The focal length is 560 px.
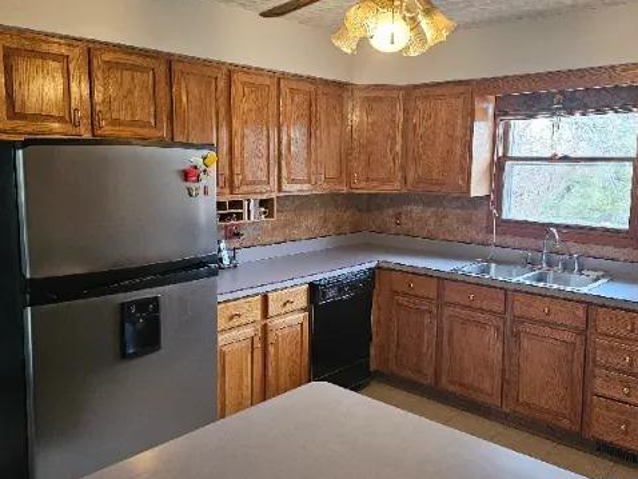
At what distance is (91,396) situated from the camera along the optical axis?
234 cm

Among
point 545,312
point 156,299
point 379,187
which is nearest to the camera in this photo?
point 156,299

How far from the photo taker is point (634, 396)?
2.82m

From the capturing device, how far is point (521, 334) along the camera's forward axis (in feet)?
10.4

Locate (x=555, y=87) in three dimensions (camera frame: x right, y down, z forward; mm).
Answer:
(1431, -919, 3322)

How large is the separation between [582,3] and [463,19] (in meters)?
0.70

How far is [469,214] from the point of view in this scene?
3.98 m

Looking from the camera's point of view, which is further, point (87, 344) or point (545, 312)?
point (545, 312)

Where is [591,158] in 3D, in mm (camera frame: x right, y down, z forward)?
(1689, -504, 3405)

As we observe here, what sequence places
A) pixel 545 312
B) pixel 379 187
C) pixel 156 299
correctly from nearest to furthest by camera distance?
pixel 156 299 < pixel 545 312 < pixel 379 187

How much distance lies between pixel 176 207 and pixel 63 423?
3.23ft

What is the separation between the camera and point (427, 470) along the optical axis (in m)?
1.09

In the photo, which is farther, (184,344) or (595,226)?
(595,226)

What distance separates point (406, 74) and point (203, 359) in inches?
94.8

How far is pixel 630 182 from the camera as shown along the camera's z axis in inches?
130

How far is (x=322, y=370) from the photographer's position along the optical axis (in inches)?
137

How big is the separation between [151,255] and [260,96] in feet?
4.58

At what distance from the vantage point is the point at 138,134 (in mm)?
2852

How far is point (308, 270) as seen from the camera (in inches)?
136

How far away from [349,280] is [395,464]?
96.7 inches

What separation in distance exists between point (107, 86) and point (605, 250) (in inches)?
117

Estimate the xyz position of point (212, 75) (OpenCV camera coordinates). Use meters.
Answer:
(-0.59, -0.92, 3.16)

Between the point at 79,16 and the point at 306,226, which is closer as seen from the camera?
the point at 79,16
